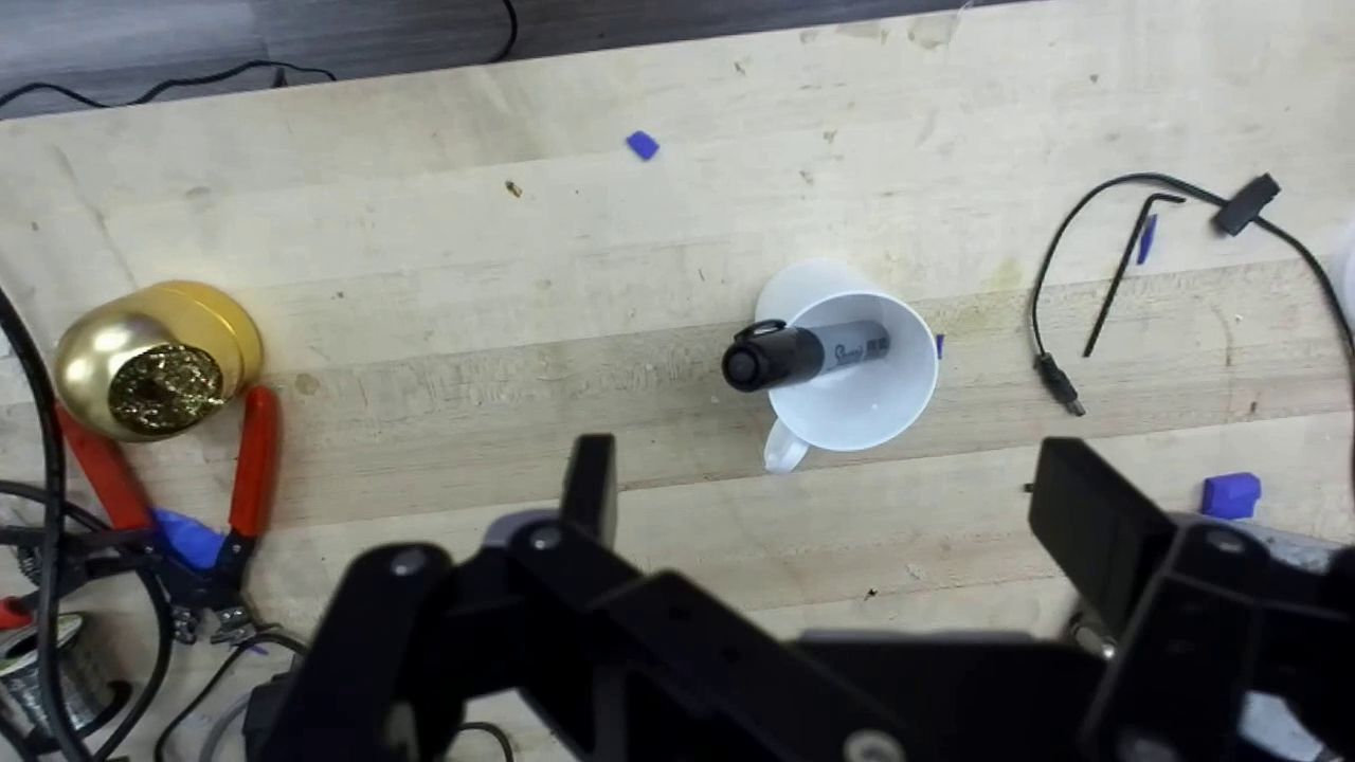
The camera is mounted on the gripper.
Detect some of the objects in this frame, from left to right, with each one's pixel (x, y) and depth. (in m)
- solder wire spool: [91, 700], 0.449 m
- black power cable: [164, 623], 0.446 m
- red handled wire stripper: [191, 591], 0.444 m
- blue plastic piece: [199, 545], 0.440 m
- black marker: [764, 355], 0.274 m
- white mug: [868, 404], 0.360 m
- black power cable: [1059, 384], 0.417 m
- blue plastic piece: [1233, 495], 0.443 m

